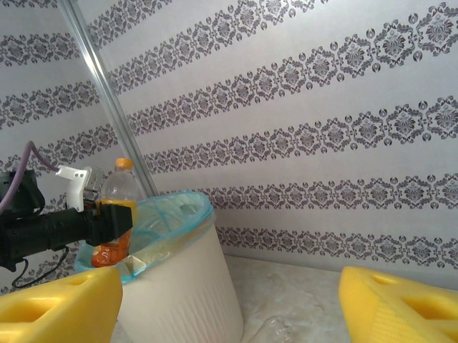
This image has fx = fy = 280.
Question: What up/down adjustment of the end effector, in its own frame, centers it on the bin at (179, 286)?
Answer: 298 millimeters down

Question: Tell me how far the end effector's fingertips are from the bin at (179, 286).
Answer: 409 millimeters

